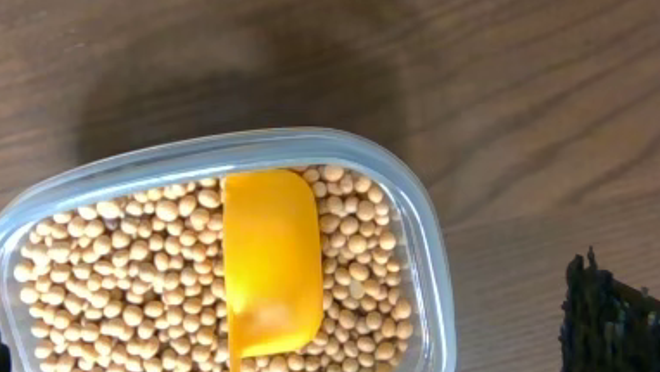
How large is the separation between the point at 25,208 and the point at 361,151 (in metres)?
0.113

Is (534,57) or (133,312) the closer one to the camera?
(133,312)

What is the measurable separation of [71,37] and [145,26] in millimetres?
33

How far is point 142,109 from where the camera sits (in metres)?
0.239

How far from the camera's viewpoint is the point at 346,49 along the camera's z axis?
24.1 cm

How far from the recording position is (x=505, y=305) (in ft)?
0.924

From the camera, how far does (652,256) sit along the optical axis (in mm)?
282

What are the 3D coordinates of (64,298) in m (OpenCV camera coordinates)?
(-0.096, 0.041, 0.198)

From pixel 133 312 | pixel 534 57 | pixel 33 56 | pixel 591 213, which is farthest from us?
pixel 591 213

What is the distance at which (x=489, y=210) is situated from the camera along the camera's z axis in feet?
0.877

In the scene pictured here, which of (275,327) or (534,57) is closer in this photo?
(275,327)

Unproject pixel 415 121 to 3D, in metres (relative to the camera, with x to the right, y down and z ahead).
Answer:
(0.037, -0.029, 0.252)

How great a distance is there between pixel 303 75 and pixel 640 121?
0.494 feet

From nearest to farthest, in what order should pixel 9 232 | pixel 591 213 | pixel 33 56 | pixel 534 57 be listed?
1. pixel 9 232
2. pixel 33 56
3. pixel 534 57
4. pixel 591 213

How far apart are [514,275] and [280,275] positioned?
0.134 m

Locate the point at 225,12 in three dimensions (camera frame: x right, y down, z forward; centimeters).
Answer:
(-4.5, -7.4, 23.1)

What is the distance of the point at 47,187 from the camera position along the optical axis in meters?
0.179

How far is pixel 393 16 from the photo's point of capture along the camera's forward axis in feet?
0.784

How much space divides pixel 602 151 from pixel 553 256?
0.053 m

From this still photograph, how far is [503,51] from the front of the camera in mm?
248

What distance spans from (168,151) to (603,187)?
0.648ft

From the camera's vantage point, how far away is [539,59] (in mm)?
250

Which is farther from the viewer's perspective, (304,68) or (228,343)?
(304,68)
